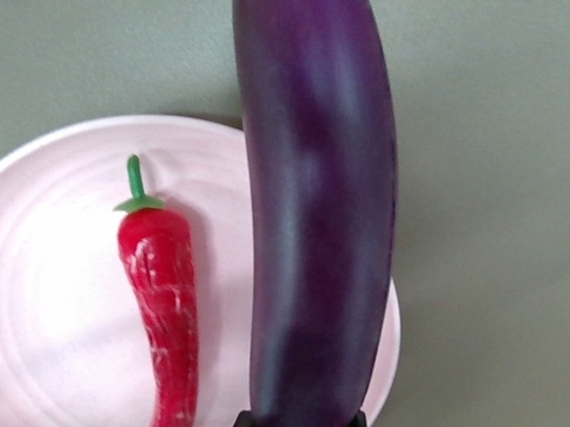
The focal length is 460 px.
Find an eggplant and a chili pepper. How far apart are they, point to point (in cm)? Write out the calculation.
Eggplant: at (318, 125), depth ≈ 10.0 cm
Chili pepper: at (155, 243), depth ≈ 18.2 cm
Gap across the image ≈ 7.1 cm
Depth gap = 18.2 − 10.0 = 8.2 cm
Straight-line distance = √(gap across the image² + depth gap²) = √(7.1² + 8.2²) = 10.8 cm
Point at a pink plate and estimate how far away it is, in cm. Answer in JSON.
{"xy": [53, 380], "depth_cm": 21.5}
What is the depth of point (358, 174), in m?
0.104
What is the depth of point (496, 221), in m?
0.218
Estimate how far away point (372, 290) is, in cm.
11.7
